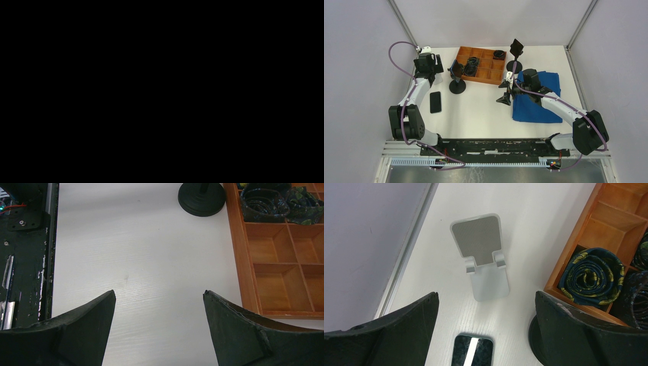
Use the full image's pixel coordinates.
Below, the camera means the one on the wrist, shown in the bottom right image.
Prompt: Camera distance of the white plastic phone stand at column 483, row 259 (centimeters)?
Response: 26cm.

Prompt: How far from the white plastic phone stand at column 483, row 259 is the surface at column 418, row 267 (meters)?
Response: 0.15m.

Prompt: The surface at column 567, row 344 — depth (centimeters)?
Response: 9cm.

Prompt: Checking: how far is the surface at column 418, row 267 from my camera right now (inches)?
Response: 13in.

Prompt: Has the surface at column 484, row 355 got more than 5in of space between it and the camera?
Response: Yep.

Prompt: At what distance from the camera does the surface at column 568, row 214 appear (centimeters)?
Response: 32cm.

